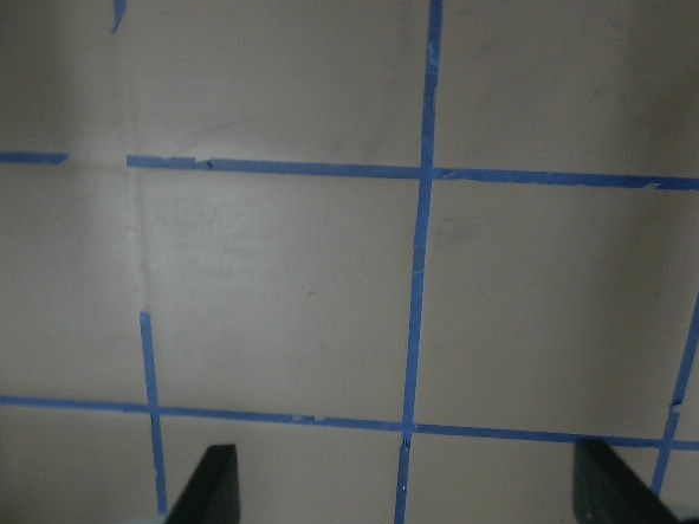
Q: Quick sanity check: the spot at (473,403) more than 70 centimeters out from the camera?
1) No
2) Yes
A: 1
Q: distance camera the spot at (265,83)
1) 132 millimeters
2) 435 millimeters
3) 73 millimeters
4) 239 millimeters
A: 2
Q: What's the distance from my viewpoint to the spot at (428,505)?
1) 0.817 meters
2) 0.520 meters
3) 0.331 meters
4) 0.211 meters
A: 2
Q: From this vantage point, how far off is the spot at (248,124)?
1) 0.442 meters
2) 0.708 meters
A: 1
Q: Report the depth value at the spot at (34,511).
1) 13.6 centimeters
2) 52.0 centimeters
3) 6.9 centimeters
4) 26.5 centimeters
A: 2
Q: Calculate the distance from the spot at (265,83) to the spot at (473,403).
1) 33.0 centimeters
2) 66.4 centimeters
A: 1
